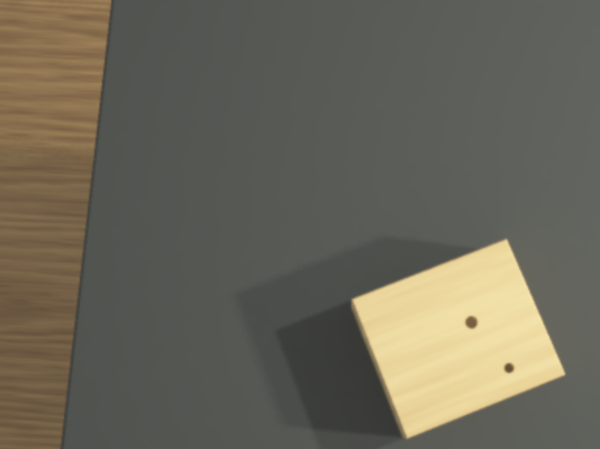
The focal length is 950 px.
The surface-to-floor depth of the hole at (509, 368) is 0.005 metres.
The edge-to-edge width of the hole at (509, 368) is 0.004 metres.
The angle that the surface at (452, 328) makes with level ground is 0 degrees.
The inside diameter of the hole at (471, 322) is 0.005 metres.
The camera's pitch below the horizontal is 77 degrees.
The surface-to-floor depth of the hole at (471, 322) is 0.006 metres.
